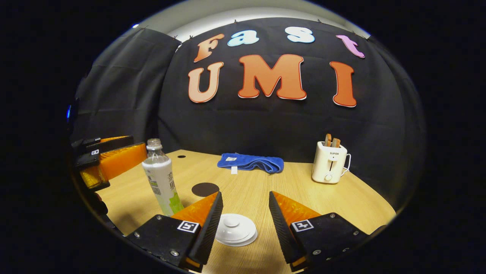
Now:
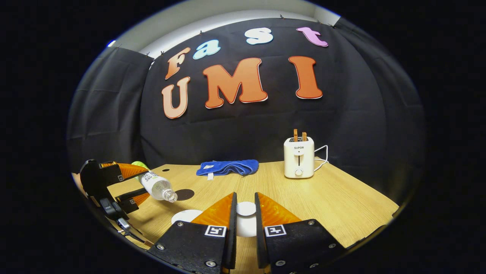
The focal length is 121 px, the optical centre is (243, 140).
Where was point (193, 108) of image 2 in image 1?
[222, 95]
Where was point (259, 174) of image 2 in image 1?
[285, 174]
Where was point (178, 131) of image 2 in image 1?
[202, 116]
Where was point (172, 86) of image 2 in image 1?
[202, 69]
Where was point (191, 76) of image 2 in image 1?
[225, 62]
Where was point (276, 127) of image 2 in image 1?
[308, 129]
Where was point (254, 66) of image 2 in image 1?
[295, 63]
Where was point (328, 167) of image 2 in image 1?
[349, 176]
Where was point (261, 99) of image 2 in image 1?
[299, 98]
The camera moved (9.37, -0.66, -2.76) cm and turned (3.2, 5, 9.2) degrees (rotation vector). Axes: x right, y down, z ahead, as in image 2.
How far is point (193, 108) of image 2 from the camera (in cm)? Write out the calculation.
Match in image 1: (222, 95)
Lens distortion: too large to triangulate
Depth ≈ 66.9 cm
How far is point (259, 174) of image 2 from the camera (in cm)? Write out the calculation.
Match in image 1: (285, 174)
Lens distortion: too large to triangulate
Depth ≈ 49.5 cm
